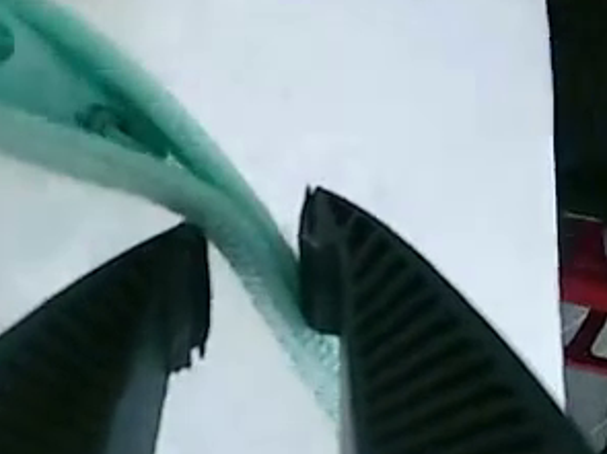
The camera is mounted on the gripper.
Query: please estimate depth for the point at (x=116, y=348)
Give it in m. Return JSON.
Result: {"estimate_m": 0.105}
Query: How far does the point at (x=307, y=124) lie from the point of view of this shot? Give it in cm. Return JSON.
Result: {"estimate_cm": 34.3}
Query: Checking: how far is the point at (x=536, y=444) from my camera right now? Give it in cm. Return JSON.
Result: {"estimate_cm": 8.7}
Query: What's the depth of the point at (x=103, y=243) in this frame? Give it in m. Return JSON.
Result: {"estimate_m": 0.302}
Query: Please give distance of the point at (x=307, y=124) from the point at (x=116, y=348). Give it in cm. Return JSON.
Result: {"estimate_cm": 24.5}
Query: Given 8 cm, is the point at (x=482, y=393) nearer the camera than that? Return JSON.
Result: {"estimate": false}
